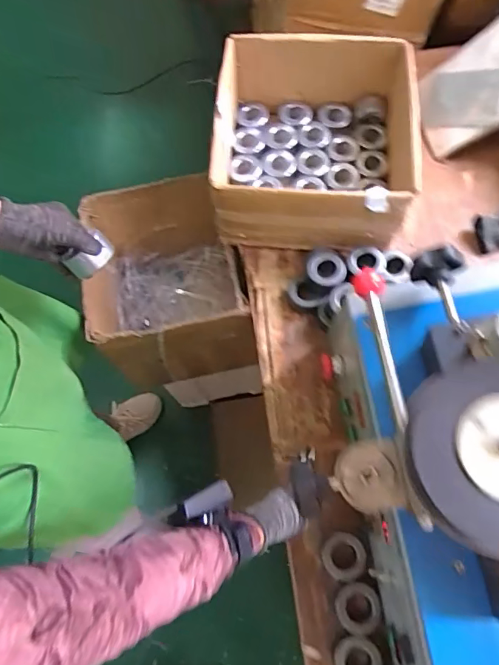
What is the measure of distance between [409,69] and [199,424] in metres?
0.996

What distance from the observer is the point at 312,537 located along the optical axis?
0.676 meters

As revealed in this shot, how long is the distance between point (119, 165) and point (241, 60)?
1.440m

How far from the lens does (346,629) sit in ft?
2.080

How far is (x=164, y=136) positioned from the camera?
2.024 meters

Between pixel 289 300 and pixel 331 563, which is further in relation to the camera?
pixel 289 300

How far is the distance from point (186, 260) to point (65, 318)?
1.176 ft

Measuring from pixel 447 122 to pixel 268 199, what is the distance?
0.445 metres

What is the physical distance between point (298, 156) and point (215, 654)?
47.97 inches

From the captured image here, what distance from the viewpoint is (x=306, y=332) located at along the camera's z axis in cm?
80.5

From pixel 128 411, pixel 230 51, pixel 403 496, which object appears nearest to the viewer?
pixel 403 496

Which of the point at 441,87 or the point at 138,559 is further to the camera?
the point at 441,87

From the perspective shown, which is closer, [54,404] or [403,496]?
[403,496]

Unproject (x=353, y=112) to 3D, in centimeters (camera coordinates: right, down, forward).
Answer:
(20.0, -42.3, 90.9)

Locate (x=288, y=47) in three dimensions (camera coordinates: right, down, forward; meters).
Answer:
(0.068, -0.496, 0.821)

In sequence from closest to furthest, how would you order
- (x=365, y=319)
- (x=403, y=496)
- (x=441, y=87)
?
1. (x=403, y=496)
2. (x=365, y=319)
3. (x=441, y=87)

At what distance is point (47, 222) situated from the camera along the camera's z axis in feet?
1.823

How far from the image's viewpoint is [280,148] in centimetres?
89.7

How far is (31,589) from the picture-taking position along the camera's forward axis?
0.316 meters

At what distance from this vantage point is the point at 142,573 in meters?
0.410

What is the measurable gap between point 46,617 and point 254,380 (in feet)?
3.356

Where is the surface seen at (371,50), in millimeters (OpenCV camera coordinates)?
(205, -472, 792)

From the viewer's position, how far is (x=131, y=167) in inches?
83.70
